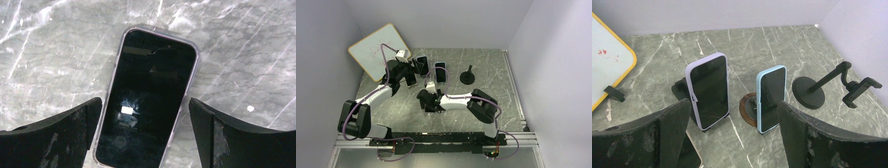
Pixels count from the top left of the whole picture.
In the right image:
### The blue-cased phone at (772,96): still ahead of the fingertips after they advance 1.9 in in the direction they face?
yes

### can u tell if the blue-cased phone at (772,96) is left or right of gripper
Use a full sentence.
To line up with the blue-cased phone at (772,96), the gripper must shift right.

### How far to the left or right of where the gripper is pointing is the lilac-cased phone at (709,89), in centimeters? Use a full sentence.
In the left-right direction, the lilac-cased phone at (709,89) is displaced from the claw by 4.7 cm to the left.

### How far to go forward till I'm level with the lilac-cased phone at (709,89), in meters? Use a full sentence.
Projected onto the approach axis, the distance from the fingertips to the lilac-cased phone at (709,89) comes to 0.077 m.

